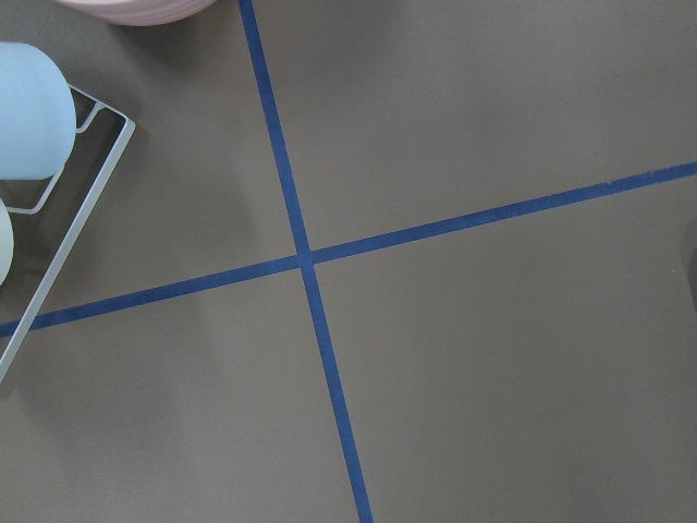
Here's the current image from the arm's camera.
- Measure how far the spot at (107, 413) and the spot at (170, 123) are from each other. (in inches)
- 8.7 in
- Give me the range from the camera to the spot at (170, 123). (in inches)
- 14.8 in
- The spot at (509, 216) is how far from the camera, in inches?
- 15.0 in
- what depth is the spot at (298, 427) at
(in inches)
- 14.9 in
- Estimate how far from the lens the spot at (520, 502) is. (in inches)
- 15.0 in
